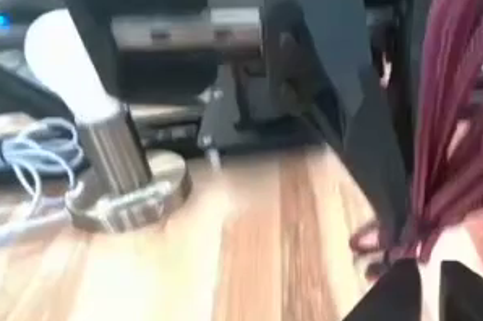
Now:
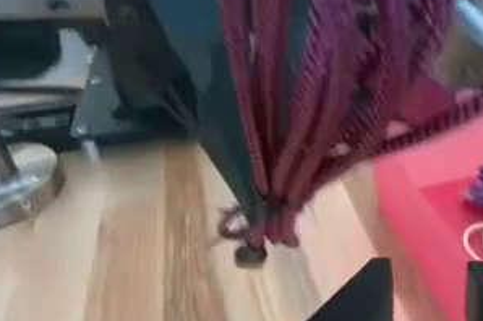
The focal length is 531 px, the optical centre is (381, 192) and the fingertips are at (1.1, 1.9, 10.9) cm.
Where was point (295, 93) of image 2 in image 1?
out of view
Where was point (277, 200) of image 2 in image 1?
[429, 221]
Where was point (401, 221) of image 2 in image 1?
out of view
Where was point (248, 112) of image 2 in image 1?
[425, 140]
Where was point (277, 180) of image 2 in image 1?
[437, 204]
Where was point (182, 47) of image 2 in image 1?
[333, 72]
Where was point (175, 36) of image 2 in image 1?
[328, 61]
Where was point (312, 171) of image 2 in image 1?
[478, 197]
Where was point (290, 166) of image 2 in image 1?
[460, 191]
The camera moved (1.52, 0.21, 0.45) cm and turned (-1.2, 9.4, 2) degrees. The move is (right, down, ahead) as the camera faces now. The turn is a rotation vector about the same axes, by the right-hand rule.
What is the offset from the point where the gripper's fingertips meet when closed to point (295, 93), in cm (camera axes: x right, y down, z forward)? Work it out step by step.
Match in image 1: out of view, so can't triangulate
Estimated depth: about 8.2 cm
Right of the camera = (x - centre x) * depth / focal length = (295 - 381) * 8.2 / 531 = -1.3 cm
Down from the camera = (y - centre y) * depth / focal length = (93 - 192) * 8.2 / 531 = -1.5 cm
Offset = (right, down, depth) - fingertips = (-1.3, -1.5, 8.2) - (1.1, 1.9, 10.9) = (-2.4, -3.4, -2.7) cm
Between the fingers? no
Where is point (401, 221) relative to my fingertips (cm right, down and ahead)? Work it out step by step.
Match in image 1: out of view, so can't triangulate
Estimated depth: about 33.4 cm
Right of the camera = (x - centre x) * depth / focal length = (401 - 381) * 33.4 / 531 = 1.3 cm
Down from the camera = (y - centre y) * depth / focal length = (221 - 192) * 33.4 / 531 = 1.8 cm
Offset = (right, down, depth) - fingertips = (1.3, 1.8, 33.4) - (1.1, 1.9, 10.9) = (0.2, -0.1, 22.5) cm
Between the fingers? no
